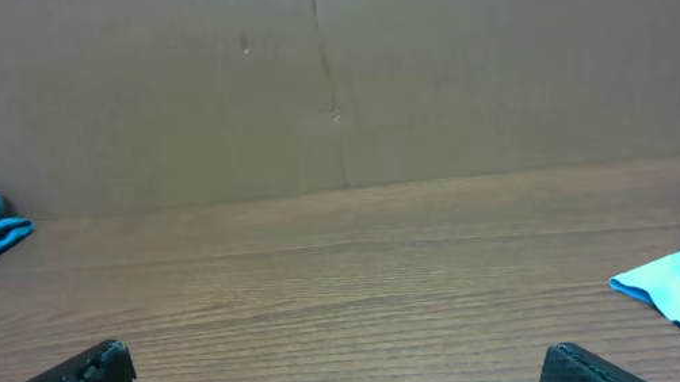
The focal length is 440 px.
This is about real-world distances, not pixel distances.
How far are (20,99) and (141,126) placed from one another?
0.624 ft

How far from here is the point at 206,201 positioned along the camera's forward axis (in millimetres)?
687

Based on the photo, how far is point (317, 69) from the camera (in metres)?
0.58

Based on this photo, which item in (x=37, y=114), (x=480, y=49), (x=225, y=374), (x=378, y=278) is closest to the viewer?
(x=225, y=374)

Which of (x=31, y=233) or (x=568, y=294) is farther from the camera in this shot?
(x=31, y=233)

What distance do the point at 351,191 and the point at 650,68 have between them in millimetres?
399

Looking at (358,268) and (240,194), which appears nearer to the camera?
(358,268)

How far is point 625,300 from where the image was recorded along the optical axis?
351 millimetres

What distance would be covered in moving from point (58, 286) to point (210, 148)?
0.870 feet

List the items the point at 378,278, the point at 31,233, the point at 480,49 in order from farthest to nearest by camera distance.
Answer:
the point at 31,233 → the point at 480,49 → the point at 378,278

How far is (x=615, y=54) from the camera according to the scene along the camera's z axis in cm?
52.6

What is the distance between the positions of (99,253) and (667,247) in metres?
0.67

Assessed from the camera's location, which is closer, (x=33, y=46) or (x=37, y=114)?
(x=33, y=46)

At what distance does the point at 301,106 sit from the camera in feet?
1.98

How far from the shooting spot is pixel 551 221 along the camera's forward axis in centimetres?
47.7

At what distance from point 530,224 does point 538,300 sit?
0.429 feet

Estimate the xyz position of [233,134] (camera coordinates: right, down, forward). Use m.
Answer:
(-0.153, -0.080, 0.632)

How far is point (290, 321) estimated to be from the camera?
399 millimetres

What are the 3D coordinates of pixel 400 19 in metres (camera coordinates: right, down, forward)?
(0.073, -0.208, 0.541)

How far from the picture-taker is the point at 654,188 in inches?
19.65

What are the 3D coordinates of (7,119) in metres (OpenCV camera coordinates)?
(-0.513, -0.110, 0.670)

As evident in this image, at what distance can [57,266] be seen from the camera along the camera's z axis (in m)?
0.59

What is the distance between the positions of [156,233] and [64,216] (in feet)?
0.77
